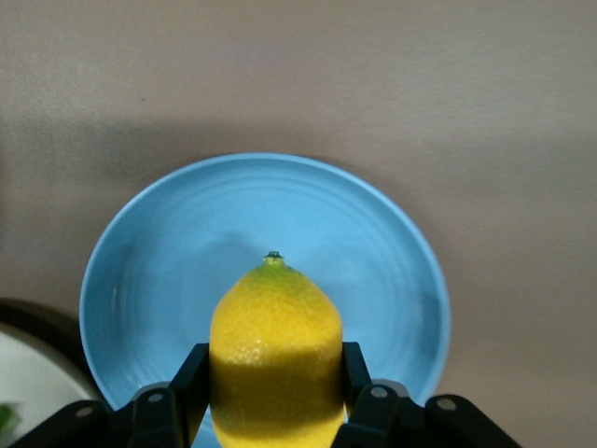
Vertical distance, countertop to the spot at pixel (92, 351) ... 1in
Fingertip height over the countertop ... 2in
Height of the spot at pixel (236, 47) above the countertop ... 0in
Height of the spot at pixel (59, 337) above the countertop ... 0in
